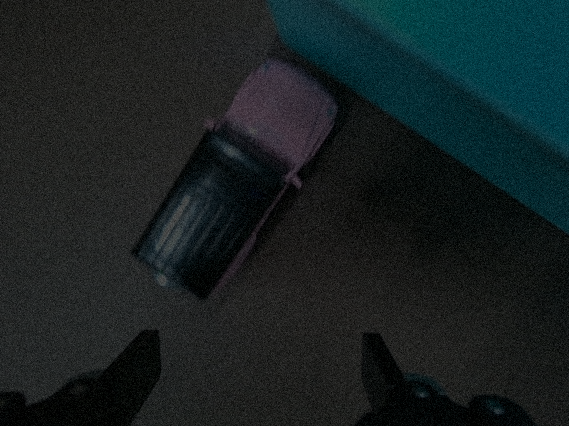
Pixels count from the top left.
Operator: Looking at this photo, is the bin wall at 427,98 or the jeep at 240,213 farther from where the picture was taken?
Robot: jeep
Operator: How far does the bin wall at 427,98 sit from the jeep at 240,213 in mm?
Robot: 74
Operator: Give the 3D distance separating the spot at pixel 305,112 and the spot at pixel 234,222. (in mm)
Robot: 51
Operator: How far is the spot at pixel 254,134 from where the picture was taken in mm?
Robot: 130
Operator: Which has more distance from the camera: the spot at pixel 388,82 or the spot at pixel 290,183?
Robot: spot at pixel 290,183
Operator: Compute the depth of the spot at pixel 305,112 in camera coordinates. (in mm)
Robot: 133
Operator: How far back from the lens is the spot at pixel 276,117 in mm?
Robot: 132
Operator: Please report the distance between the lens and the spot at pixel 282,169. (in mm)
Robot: 131
